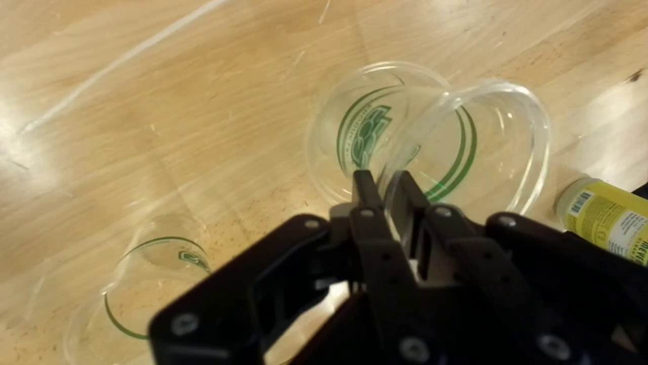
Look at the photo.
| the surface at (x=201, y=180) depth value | 11.9 inches |
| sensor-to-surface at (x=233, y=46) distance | 10.6 inches |
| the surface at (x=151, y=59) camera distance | 10.1 inches |
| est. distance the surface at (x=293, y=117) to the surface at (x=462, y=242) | 8.7 inches |
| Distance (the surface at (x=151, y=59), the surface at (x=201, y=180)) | 3.8 inches |
